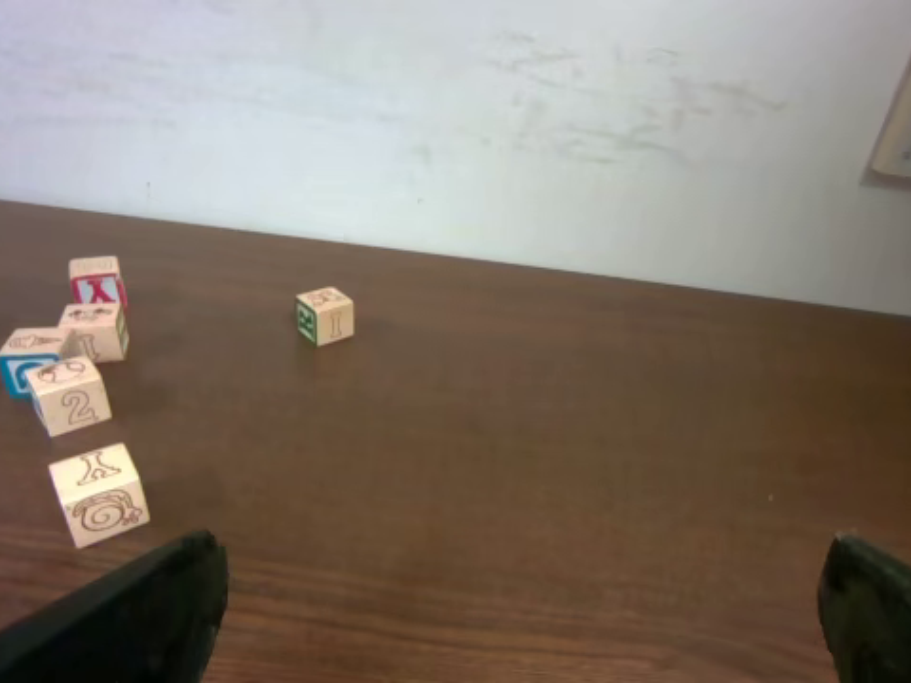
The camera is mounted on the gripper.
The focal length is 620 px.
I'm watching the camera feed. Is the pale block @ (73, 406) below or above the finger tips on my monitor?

above

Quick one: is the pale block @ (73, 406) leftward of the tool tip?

yes

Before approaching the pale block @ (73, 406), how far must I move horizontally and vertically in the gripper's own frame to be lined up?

left 24.7 cm, down 10.2 cm

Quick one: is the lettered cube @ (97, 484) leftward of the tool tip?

yes

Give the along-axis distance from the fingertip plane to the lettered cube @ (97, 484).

14.8 cm

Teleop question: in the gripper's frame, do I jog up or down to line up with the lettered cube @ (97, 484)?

down

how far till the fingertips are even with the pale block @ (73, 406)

21.6 cm

